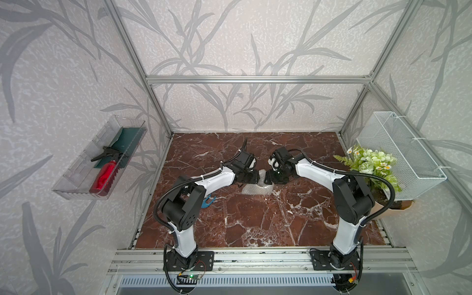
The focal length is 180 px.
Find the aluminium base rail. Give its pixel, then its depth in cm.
(145, 261), 76.5 cm
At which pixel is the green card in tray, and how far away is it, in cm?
(132, 137), 70.0 cm
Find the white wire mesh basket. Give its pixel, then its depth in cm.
(415, 174), 59.9 cm
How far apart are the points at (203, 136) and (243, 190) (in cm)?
50.0
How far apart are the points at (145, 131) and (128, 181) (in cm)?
26.9
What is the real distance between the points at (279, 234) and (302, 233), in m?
0.10
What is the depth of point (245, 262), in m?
0.76
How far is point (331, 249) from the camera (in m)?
0.68
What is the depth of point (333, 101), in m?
1.10
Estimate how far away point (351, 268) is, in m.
0.73
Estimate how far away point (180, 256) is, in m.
0.63
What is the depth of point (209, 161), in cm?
107.7
